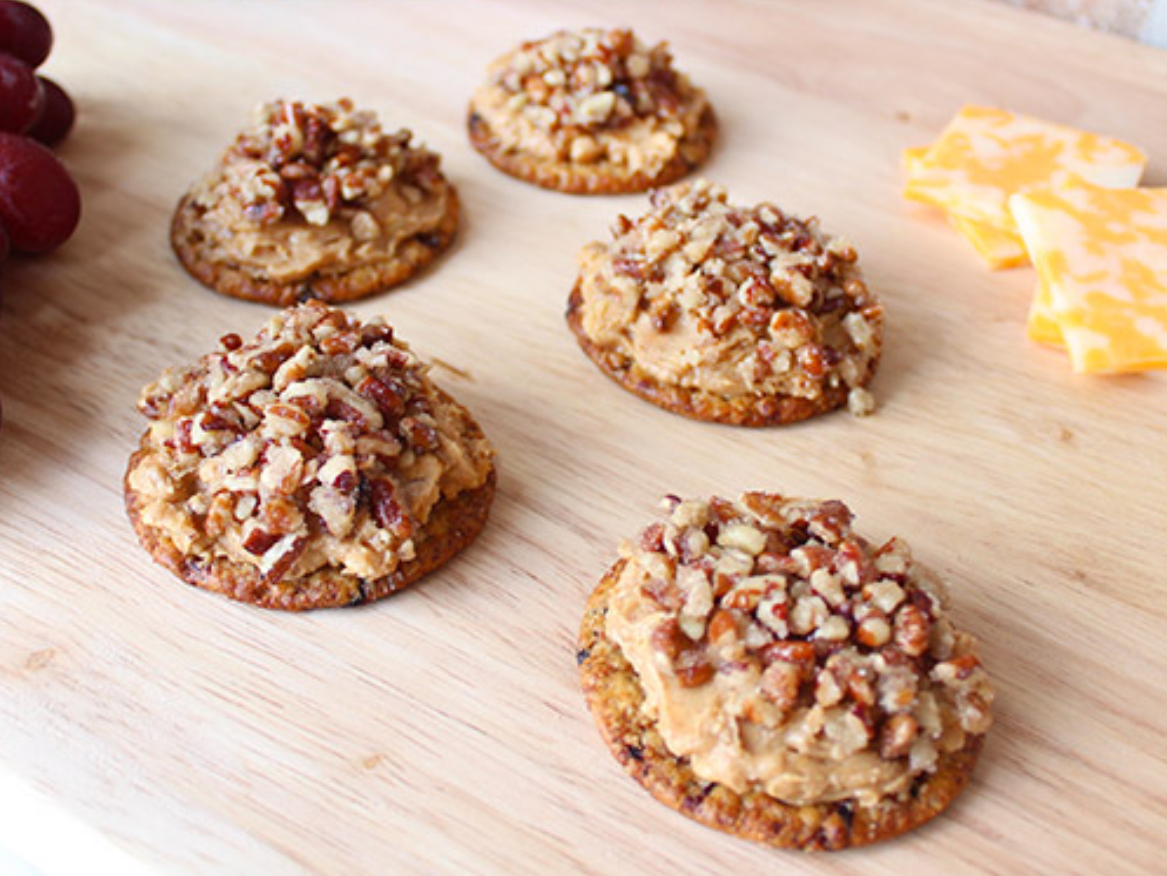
What gripper opening do I need for the cracker bite at (785,672), in centimeters?
Answer:
5.5
